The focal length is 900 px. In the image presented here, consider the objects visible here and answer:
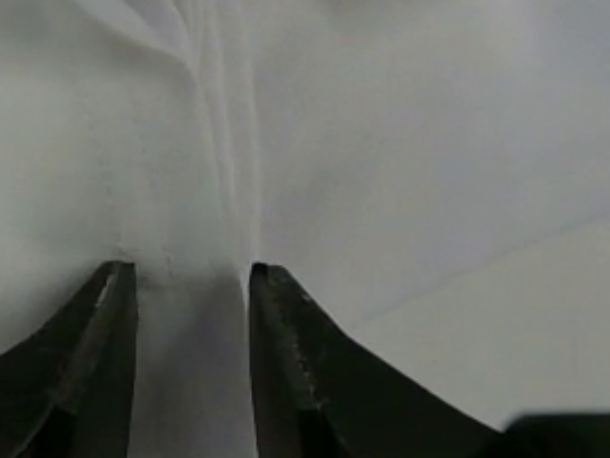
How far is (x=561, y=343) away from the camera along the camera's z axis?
0.228 m

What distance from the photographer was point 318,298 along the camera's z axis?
17.8cm

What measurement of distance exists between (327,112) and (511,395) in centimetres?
9.1

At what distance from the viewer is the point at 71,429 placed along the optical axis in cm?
9.9

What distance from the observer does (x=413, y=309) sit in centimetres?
19.9

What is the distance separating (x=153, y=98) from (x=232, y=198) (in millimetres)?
23

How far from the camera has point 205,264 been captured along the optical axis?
153 millimetres

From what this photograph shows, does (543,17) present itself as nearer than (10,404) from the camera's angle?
No

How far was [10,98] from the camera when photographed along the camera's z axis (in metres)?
0.139

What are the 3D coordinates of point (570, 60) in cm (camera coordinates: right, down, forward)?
(5.8, -3.7, 20.2)

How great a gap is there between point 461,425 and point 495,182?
0.388 feet

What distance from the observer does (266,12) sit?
16.2 cm

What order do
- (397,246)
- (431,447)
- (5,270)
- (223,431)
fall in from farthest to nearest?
(397,246) > (223,431) > (5,270) > (431,447)

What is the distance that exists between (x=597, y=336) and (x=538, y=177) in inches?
2.10

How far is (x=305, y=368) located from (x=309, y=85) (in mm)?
78

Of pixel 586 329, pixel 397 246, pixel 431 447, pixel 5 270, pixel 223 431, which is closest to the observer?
pixel 431 447

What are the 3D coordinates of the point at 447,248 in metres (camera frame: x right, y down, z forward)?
(0.029, 0.004, 0.193)

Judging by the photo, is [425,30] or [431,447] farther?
[425,30]

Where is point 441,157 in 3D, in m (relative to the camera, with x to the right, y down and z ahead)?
(0.027, -0.015, 0.187)

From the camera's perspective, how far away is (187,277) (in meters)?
0.153

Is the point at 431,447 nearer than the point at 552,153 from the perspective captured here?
Yes

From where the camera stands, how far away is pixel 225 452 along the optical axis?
0.543 feet
